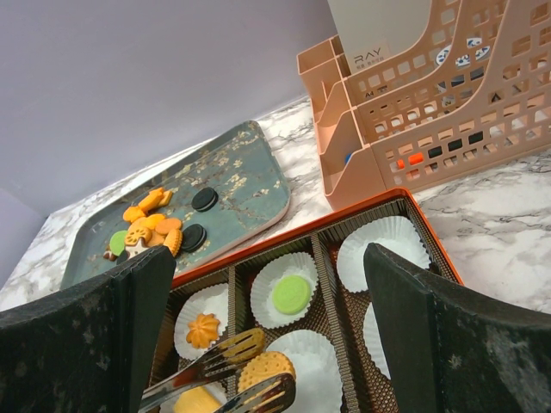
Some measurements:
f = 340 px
Sliding the green round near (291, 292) straight sideways in the image until it meets the orange flower cookie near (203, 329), which direction would it travel: left or right?
[a] right
[b] left
=> [b]
Would pulling the green round toward the orange flower cookie mean dragging it to the left in the image?
[a] yes
[b] no
=> [a]
